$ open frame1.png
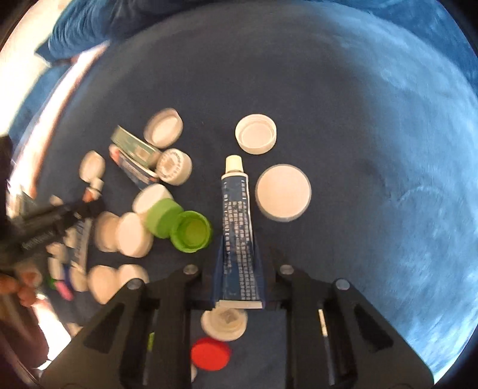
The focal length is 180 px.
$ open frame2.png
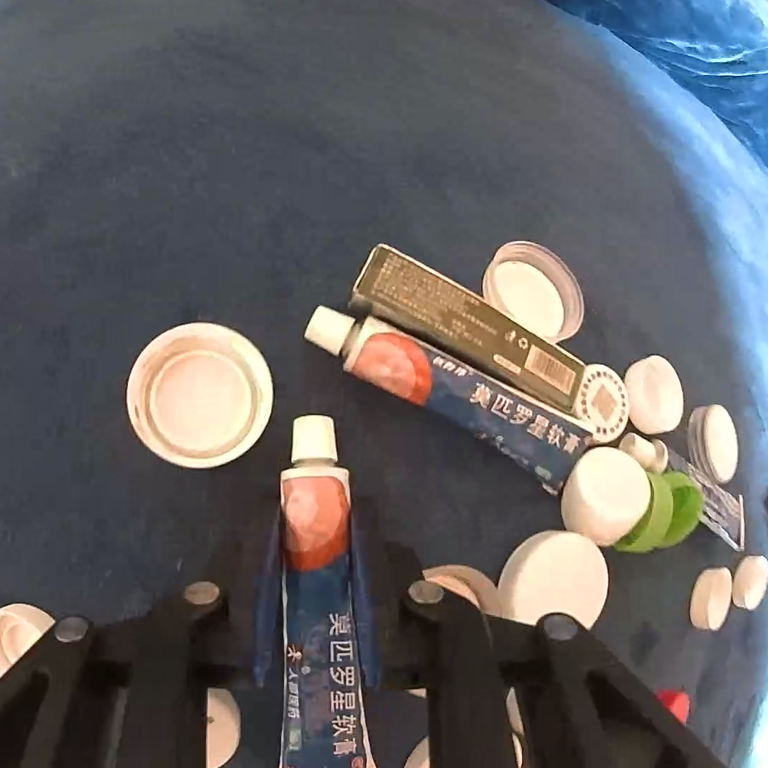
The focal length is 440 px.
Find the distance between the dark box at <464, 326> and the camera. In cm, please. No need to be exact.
Approx. 13 cm
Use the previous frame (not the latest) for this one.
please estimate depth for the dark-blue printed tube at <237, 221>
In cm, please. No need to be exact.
Approx. 11 cm
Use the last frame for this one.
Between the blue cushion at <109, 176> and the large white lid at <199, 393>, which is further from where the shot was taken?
The blue cushion
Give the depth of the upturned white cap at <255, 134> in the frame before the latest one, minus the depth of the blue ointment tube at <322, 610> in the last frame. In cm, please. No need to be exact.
5 cm
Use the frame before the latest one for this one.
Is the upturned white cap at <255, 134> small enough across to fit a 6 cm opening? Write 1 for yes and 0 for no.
1
